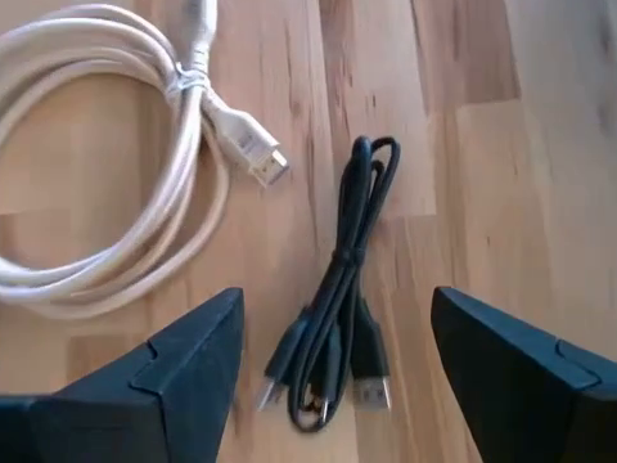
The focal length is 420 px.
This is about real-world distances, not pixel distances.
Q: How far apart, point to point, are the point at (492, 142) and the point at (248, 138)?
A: 10.9 centimetres
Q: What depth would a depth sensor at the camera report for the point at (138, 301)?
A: 19.2 centimetres
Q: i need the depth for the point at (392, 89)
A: 19.5 centimetres
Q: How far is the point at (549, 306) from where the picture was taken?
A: 17.2 centimetres
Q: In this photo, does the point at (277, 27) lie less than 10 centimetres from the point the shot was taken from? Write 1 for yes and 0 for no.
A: 0
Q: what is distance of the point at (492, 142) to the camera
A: 18.6 centimetres
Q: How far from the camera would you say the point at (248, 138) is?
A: 18.5 centimetres
